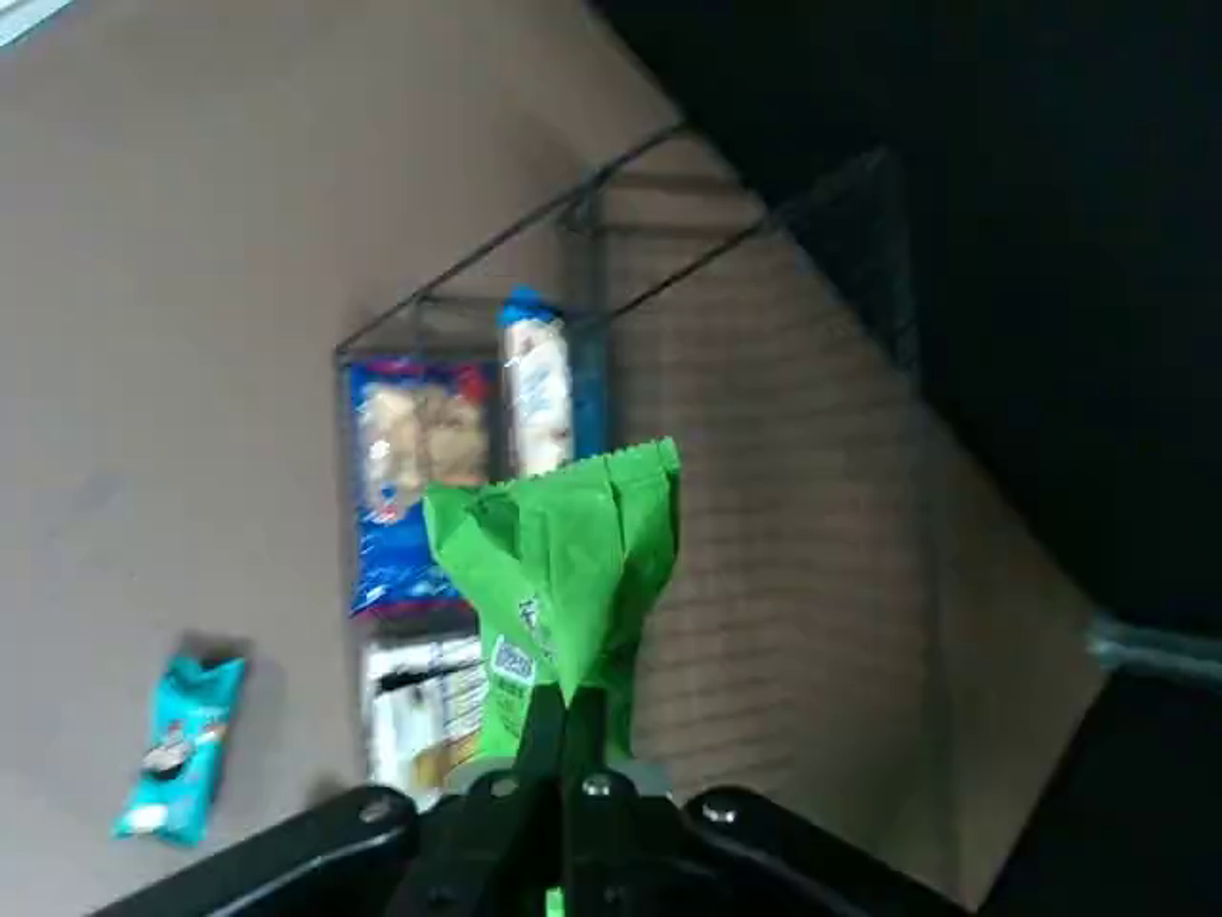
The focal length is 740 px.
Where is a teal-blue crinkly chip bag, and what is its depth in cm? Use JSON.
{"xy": [197, 692], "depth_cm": 53.2}
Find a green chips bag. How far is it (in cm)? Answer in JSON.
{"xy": [562, 554], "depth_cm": 15.2}
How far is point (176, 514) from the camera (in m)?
0.56
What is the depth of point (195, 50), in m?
0.58
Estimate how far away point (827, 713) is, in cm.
75.4
